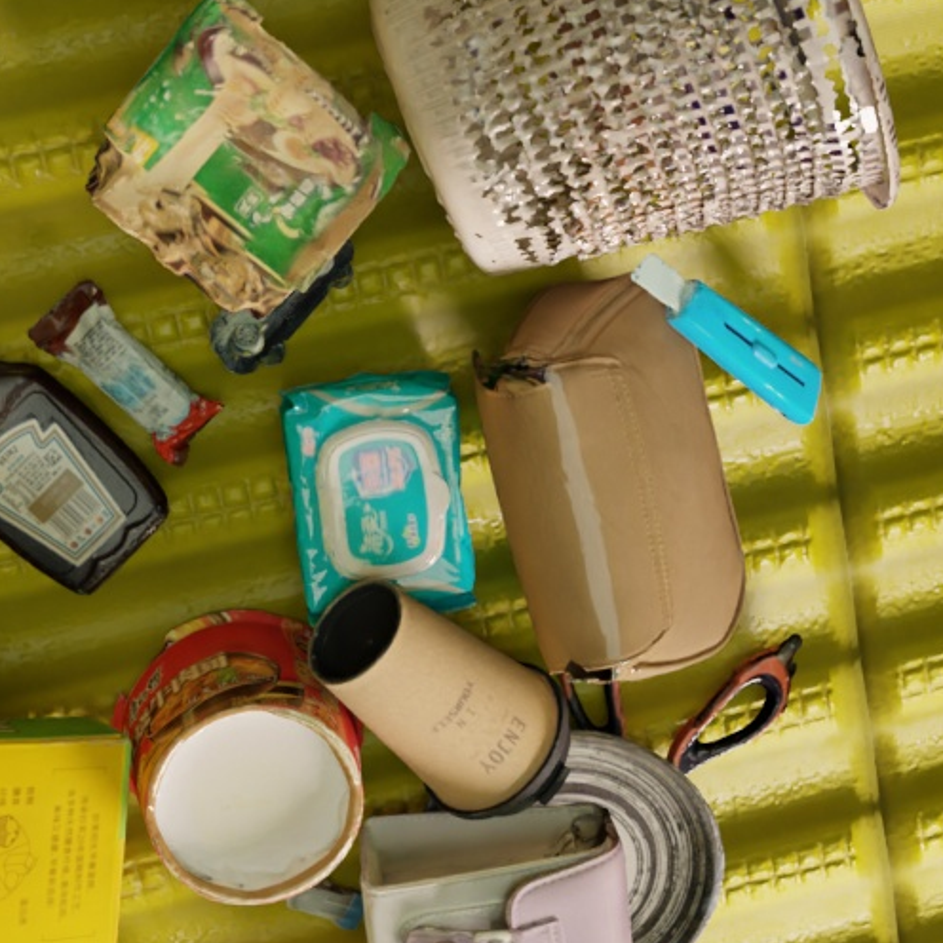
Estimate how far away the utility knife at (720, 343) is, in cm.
89.0
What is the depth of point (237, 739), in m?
0.86
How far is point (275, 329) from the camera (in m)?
0.87
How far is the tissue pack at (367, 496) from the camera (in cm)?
91.4
